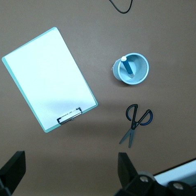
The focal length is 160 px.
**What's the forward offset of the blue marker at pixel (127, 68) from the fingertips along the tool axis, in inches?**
13.0 in

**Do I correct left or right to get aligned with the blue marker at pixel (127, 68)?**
Right

